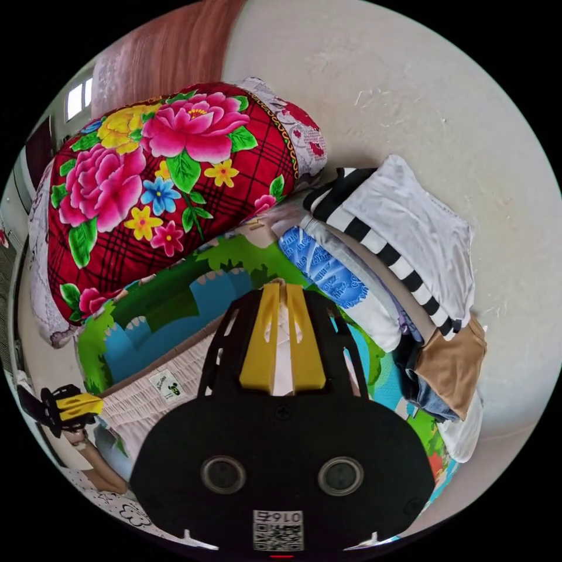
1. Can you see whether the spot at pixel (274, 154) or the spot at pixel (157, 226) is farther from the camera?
the spot at pixel (274, 154)
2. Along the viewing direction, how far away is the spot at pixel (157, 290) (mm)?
381 millimeters
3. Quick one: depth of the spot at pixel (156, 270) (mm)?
387 millimeters
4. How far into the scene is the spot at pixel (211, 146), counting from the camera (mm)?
355 millimeters
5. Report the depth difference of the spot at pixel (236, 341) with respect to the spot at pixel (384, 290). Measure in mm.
-345 millimeters
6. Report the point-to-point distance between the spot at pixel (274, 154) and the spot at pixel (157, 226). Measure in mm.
420 millimeters
